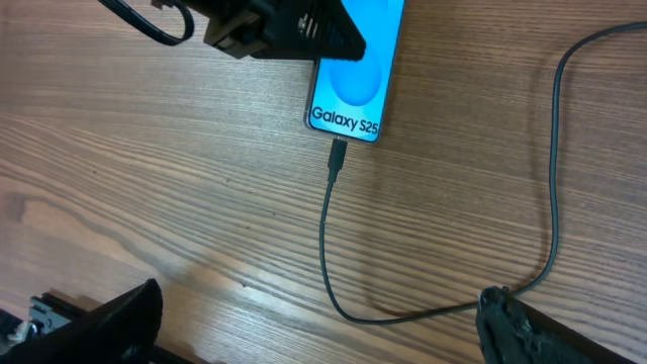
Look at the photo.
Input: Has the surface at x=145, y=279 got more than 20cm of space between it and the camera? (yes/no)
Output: yes
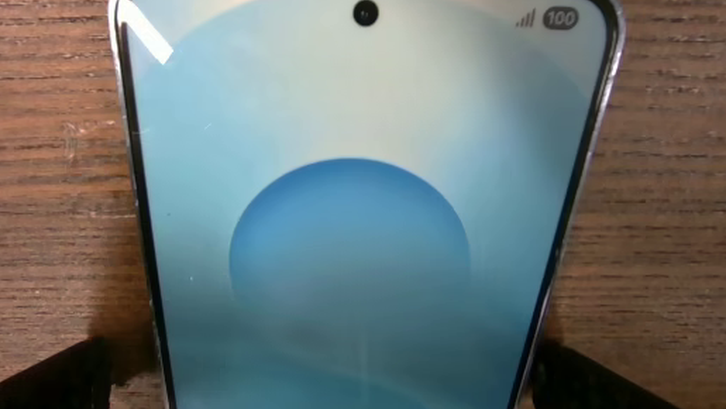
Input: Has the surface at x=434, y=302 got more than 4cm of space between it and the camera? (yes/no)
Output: yes
